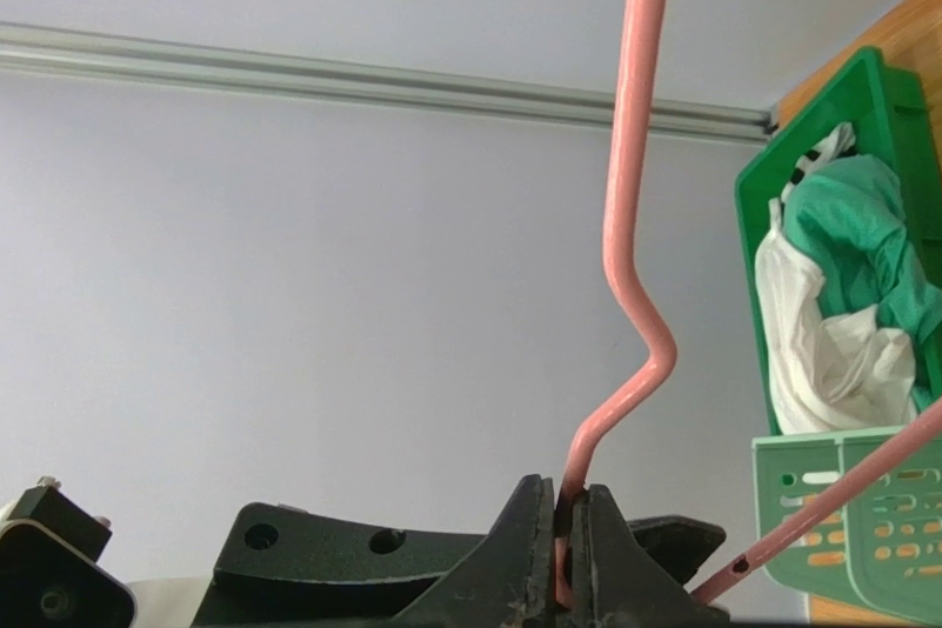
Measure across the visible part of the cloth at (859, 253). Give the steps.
Real size ≈ 14.5 cm
Edge pixels: (823, 163), (890, 327)
Size in the image = √((890 - 823)² + (327 - 163)²) = 177 px
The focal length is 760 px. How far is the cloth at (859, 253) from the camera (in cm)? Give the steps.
Depth = focal length · real size / size in the image = 760 · 14.5 / 177 = 62.3 cm
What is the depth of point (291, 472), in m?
0.769
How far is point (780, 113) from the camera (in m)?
0.913
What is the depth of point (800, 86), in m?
0.870
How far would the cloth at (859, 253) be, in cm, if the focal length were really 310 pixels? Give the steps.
Depth = focal length · real size / size in the image = 310 · 14.5 / 177 = 25.4 cm
